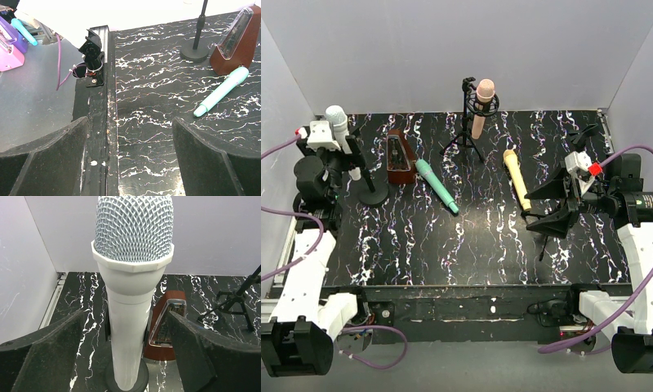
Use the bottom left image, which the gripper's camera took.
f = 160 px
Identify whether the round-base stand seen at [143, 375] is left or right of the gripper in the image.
right

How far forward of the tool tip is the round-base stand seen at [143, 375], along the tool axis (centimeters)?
around 1.6 centimeters

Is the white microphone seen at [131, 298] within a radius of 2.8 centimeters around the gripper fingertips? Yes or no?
no

